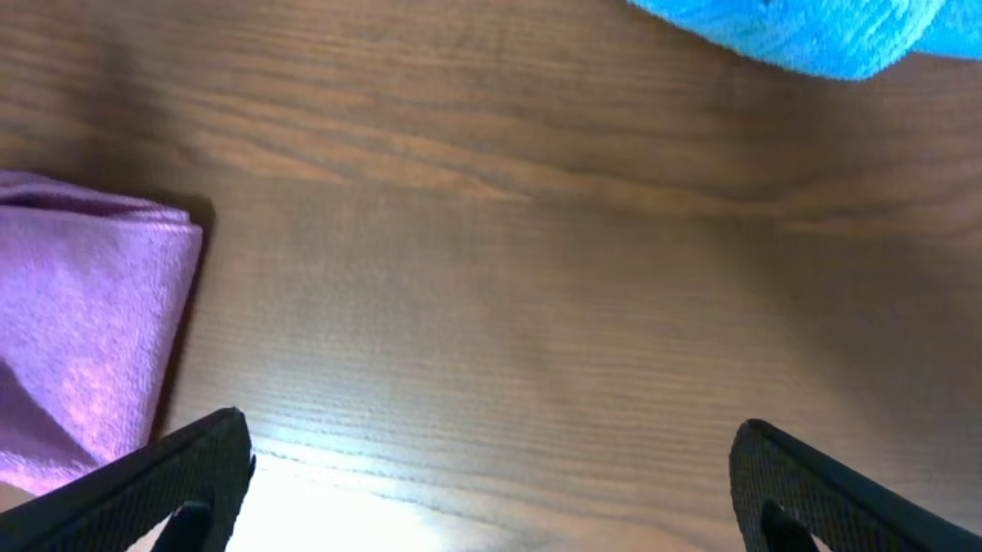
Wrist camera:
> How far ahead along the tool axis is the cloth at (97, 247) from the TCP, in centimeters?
16.4 centimeters forward.
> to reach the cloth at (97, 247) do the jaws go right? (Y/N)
N
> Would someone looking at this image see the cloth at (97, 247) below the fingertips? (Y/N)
N.
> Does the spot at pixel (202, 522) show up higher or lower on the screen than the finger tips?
Lower.
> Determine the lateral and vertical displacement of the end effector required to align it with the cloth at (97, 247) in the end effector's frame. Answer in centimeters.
20.2 centimeters left and 2.2 centimeters down.
